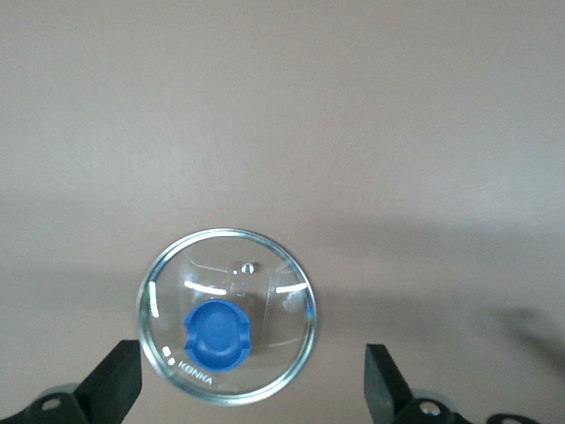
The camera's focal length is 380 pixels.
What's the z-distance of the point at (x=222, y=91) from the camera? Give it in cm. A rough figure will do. 36 cm.
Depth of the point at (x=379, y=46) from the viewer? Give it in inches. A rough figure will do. 14 in.
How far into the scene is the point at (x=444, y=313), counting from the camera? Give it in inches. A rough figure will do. 14 in.
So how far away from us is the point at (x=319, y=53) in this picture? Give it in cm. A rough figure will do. 35 cm.
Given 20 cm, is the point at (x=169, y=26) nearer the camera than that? No.
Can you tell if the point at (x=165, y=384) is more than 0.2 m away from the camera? Yes.
